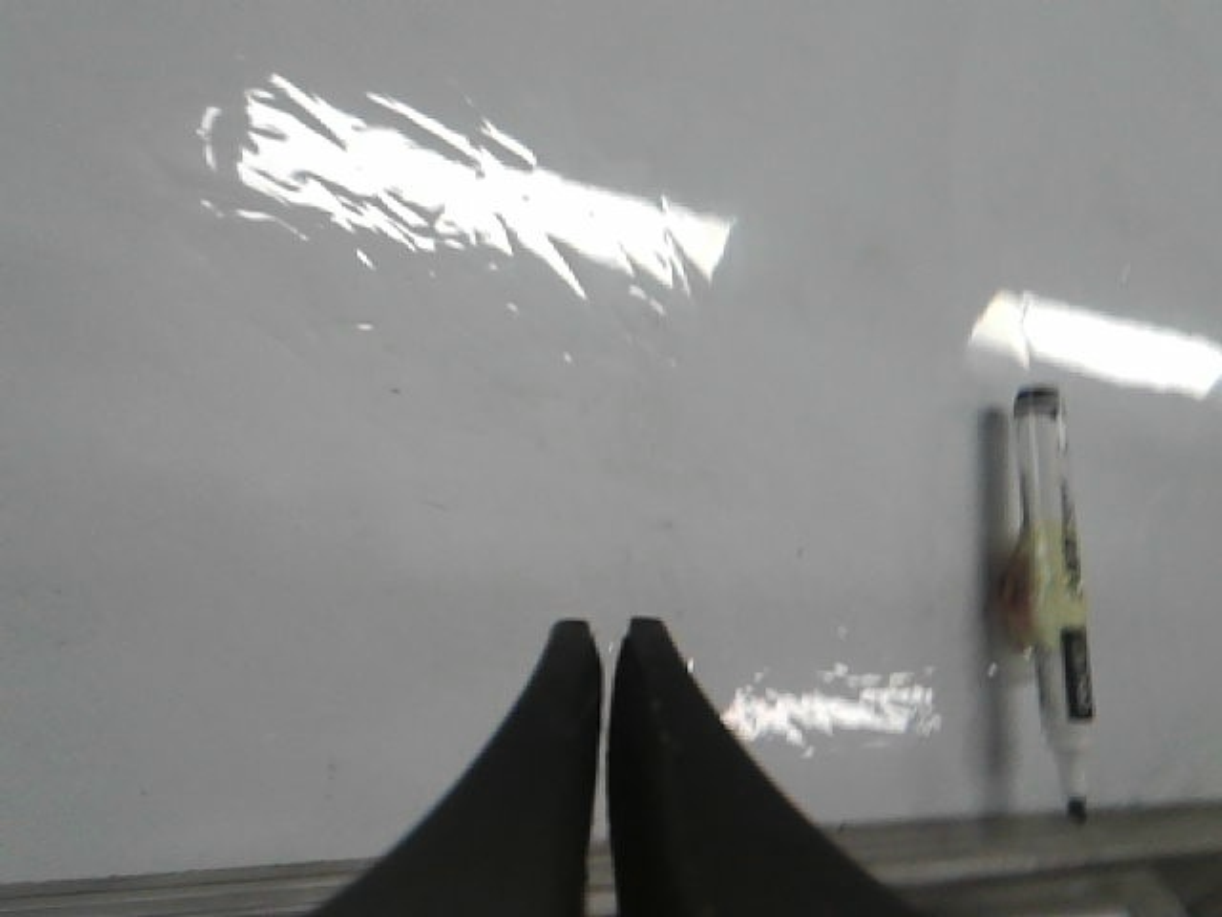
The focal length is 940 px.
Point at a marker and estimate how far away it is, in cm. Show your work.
Pixel: (1051, 530)
Edge pixels: (1037, 386), (1075, 820)
Span in pixels = √((1075 − 1037)² + (820 − 386)²) = 436 px
True span ≈ 14.3 cm
Depth = focal length × true span / span in pixels = 940 × 14.3 / 436 = 30.8 cm
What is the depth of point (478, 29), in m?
0.246
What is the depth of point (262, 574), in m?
0.207
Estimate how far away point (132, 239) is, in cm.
20.2
